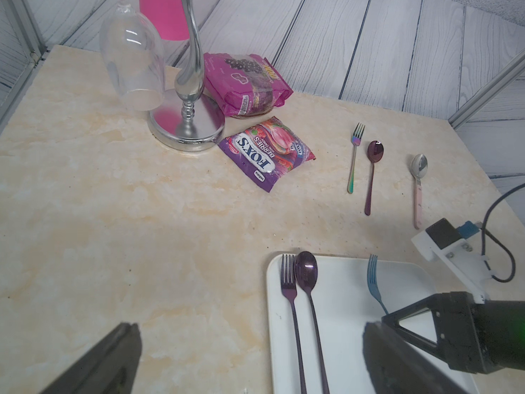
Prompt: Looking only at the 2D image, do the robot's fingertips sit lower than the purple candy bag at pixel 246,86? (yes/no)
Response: Yes

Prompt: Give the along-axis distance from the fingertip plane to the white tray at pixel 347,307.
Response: 17.6 centimeters

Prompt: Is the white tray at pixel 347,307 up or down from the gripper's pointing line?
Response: Down

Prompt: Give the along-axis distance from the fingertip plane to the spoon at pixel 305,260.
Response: 20.3 centimeters

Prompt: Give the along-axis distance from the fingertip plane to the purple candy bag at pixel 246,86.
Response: 42.1 centimeters

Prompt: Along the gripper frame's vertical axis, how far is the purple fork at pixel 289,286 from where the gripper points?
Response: Down by 17.8 centimeters

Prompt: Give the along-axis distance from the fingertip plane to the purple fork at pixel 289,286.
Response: 17.9 centimeters

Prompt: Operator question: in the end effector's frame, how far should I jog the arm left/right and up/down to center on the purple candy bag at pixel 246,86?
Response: Right by 1.1 centimeters / up by 4.7 centimeters

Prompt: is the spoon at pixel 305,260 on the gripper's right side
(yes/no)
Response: Yes

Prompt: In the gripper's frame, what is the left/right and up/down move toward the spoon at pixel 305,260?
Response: Right by 9.4 centimeters / down by 15.5 centimeters

